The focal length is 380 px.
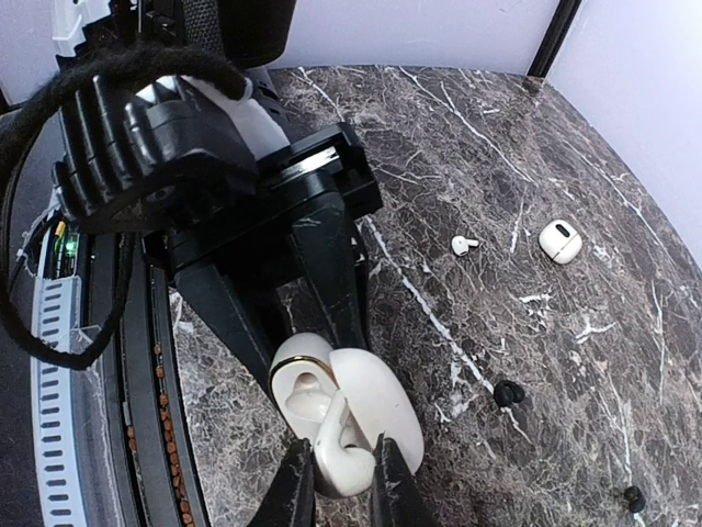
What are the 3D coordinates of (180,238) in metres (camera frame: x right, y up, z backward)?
(-0.061, 0.010, -0.135)

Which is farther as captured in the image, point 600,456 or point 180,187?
point 600,456

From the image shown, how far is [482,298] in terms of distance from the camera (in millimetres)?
319

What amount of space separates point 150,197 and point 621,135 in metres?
0.756

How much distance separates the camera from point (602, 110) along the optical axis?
21.87 inches

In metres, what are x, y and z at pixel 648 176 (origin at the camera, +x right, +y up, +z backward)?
(0.542, 0.155, -0.495)

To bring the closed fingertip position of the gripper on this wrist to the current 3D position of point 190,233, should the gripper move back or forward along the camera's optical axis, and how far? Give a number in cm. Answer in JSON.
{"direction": "forward", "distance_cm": 4.1}

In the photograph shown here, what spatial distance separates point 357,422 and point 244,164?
0.076 meters

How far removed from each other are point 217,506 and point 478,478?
0.184 m

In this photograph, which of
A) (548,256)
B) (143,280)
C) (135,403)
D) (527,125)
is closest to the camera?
(135,403)

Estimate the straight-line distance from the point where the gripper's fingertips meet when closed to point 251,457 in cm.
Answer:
16.3

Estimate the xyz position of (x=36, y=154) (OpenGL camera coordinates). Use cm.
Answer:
(-37.0, 13.4, -34.1)

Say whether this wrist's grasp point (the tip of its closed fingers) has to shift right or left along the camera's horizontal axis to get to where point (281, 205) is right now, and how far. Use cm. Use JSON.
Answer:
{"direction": "left", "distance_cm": 2.1}

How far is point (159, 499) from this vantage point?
0.197m

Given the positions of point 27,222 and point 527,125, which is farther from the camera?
point 527,125

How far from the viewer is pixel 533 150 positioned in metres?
0.466

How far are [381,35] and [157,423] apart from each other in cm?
61.6

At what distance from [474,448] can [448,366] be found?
6.9cm

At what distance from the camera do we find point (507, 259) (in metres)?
0.348

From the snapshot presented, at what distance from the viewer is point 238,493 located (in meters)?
0.209

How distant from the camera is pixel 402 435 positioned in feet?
0.331

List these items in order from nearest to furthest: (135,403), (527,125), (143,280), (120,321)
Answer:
(135,403) < (120,321) < (143,280) < (527,125)

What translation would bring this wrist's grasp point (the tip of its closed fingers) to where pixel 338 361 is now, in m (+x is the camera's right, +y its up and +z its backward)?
(-0.001, 0.025, -0.008)

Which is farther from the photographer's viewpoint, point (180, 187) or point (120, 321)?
point (120, 321)

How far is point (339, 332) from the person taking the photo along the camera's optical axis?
126 mm

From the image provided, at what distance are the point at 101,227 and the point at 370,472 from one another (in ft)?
0.270

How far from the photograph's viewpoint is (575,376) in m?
0.287
